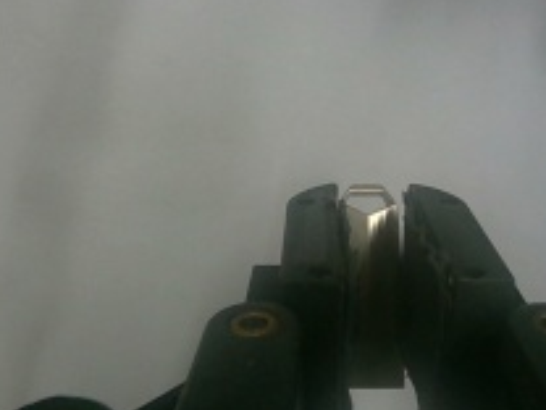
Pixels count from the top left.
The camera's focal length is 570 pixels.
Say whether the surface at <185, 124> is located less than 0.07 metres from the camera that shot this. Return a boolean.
false
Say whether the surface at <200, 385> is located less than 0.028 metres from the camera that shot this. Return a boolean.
false
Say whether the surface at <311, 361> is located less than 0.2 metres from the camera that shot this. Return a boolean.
true
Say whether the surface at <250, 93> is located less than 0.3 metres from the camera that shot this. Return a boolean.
true
